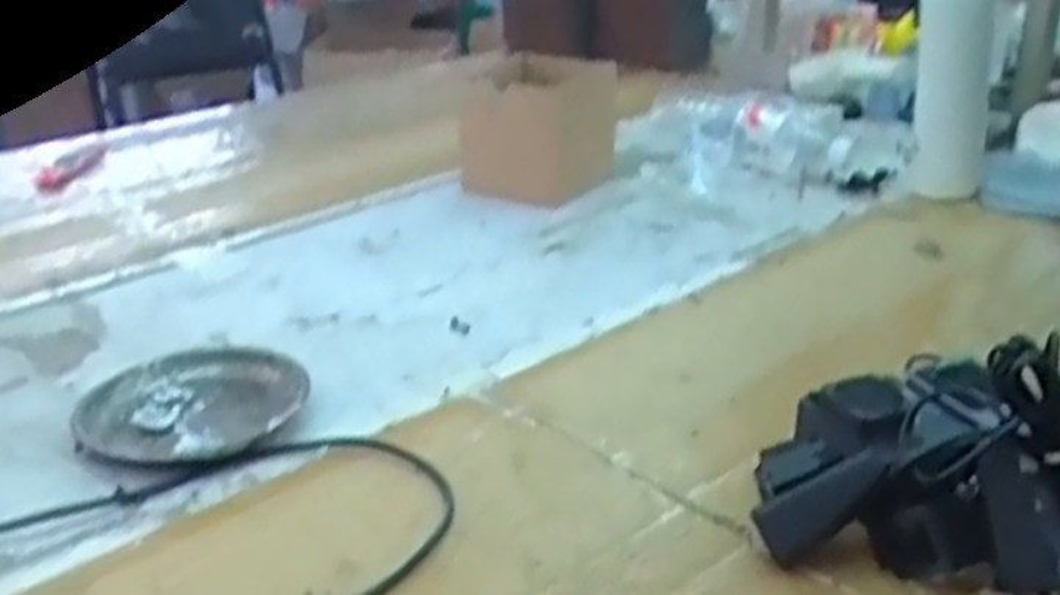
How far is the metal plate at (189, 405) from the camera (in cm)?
70.2
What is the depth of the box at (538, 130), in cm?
106.9
